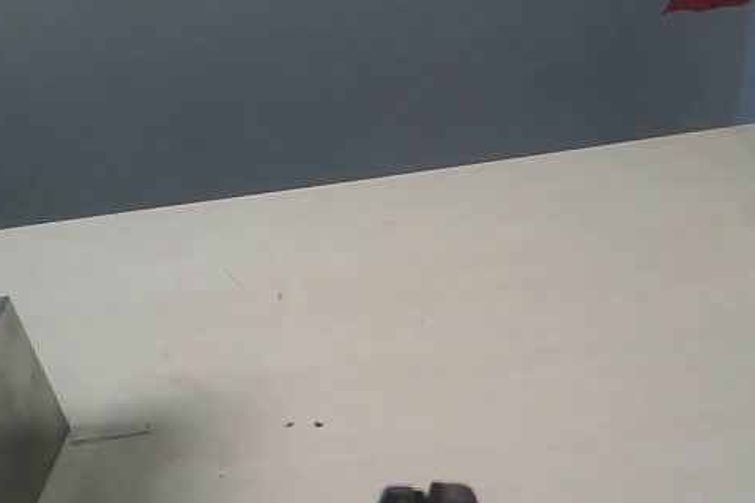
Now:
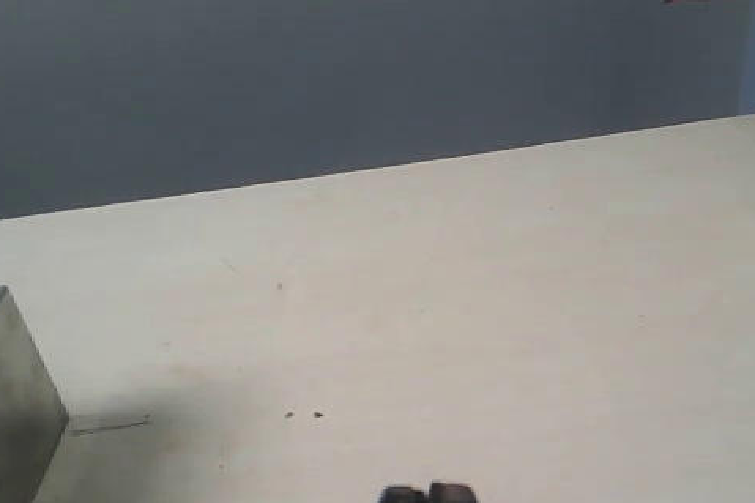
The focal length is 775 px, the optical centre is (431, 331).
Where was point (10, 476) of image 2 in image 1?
[10, 486]
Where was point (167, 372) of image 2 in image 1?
[168, 382]
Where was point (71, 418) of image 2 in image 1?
[72, 428]
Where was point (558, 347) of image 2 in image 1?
[558, 357]
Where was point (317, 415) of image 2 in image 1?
[317, 425]
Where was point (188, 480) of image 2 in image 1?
[188, 489]
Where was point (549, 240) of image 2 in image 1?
[548, 249]
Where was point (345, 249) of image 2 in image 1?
[345, 259]
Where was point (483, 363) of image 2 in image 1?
[483, 372]
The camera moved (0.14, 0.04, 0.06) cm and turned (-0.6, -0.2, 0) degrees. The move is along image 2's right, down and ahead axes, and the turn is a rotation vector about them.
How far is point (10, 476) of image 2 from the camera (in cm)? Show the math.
In image 1: (10, 486)
Lens distortion: small
Corrected for the turn = (10, 486) rotated by (0.6, 0.2, 0) degrees = (14, 477)
Disparity in x = 14 − 10 = 4 px, too small to triangulate
Depth by eye ≈ 36.5 cm
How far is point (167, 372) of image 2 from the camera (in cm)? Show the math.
In image 1: (168, 382)
Lens distortion: small
Corrected for the turn = (168, 382) rotated by (0.6, 0.2, 0) degrees = (171, 374)
Disparity in x = 171 − 167 = 4 px, too small to triangulate
Depth by eye ≈ 45.6 cm
